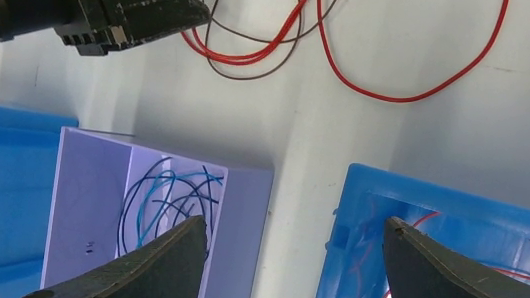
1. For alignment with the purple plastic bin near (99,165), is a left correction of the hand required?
yes
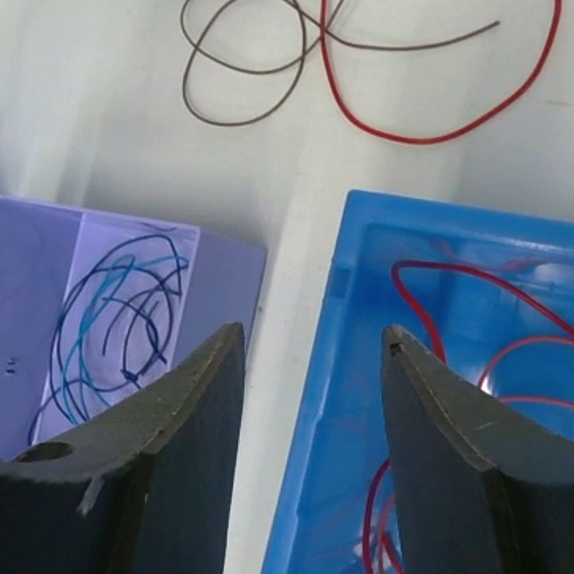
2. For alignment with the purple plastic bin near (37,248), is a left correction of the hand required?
yes
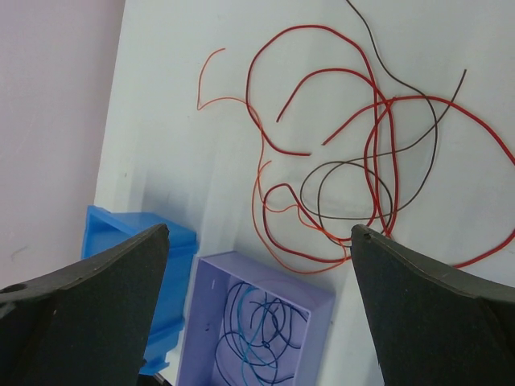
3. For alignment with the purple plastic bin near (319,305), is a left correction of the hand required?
no
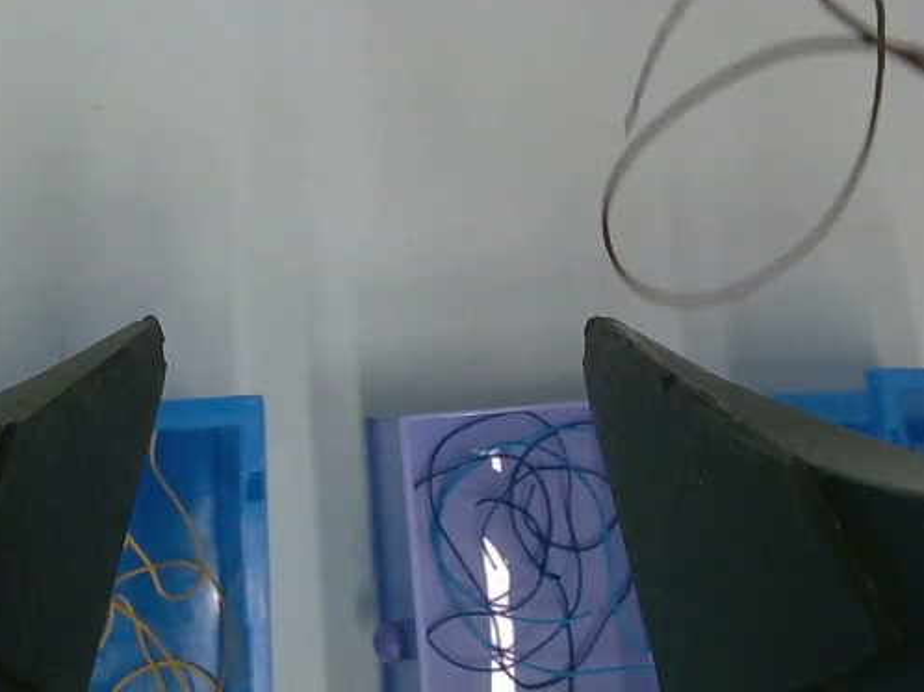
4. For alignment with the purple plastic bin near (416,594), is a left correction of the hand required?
no
